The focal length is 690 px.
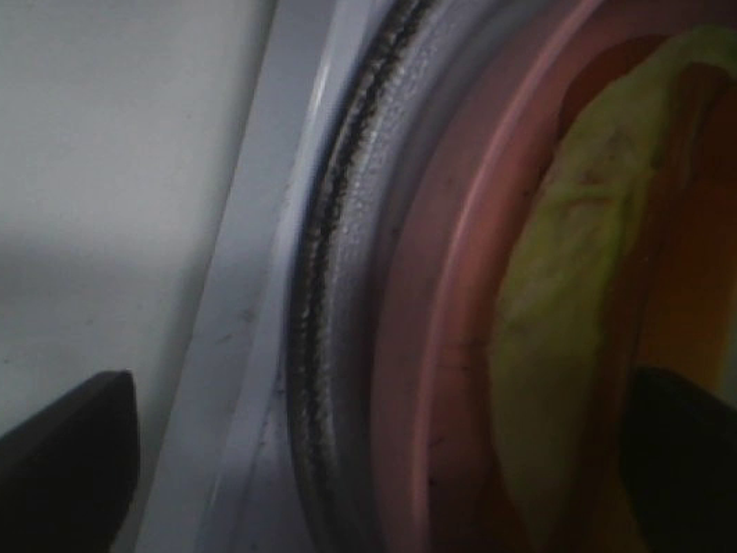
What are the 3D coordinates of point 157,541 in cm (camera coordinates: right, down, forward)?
(-4.8, 6.0, 16.2)

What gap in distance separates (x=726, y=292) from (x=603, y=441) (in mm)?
45

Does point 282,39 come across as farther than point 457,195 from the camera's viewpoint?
Yes

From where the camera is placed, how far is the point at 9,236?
0.159 m

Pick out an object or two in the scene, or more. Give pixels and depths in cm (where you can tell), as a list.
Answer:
- glass turntable [332, 253]
- sandwich [569, 253]: 16.1 cm
- pink plate [425, 349]: 12.7 cm

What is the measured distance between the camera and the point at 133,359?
7.11 inches

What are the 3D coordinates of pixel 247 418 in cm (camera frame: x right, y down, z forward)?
(-2.5, 3.0, 14.8)

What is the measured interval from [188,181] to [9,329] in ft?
0.176

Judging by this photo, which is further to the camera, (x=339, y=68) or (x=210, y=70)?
(x=210, y=70)

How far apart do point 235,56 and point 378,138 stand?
0.183ft

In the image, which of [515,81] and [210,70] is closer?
[515,81]

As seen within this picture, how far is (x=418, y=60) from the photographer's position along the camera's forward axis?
14.8 cm

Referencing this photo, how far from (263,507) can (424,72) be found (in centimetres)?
10.1

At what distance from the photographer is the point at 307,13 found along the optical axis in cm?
15.0

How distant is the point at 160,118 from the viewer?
0.172m

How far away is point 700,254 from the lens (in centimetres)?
15.8

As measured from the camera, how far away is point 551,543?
0.562 feet

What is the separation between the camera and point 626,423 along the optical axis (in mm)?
118
